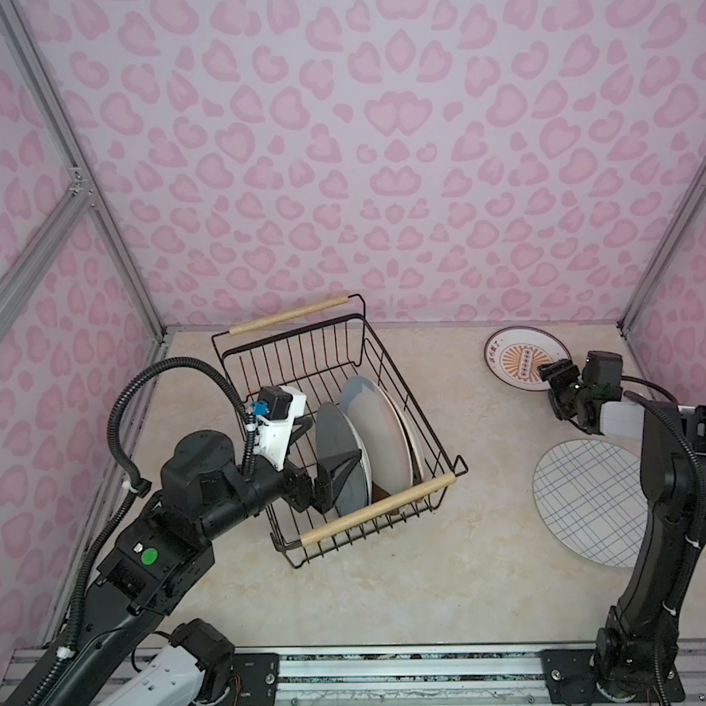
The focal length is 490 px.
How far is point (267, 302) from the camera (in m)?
1.21
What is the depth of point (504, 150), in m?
0.94
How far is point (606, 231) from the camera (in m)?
1.07
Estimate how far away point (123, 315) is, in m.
1.12
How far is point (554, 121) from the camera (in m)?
0.90
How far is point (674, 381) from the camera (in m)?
1.11
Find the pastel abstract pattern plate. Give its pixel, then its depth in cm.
(385, 422), 80.7 cm
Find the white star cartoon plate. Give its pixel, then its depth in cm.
(408, 437), 78.5 cm
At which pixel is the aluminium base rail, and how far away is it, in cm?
(437, 680), 75.8 cm
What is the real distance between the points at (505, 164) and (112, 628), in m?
0.96
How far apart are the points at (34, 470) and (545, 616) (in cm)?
88.5
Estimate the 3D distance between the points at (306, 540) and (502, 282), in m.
0.77
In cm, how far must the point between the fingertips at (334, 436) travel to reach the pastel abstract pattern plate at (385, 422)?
17.0
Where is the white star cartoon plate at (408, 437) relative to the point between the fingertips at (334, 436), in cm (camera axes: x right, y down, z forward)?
11.0, 1.9, 13.2
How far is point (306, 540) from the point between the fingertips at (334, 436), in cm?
16.3
